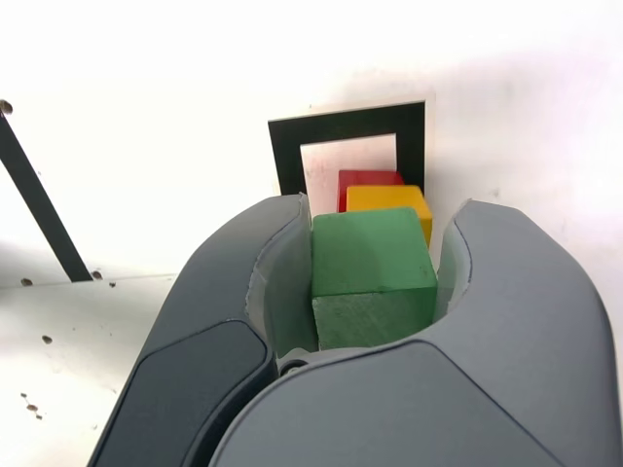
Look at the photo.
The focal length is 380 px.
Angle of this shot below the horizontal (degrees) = 60
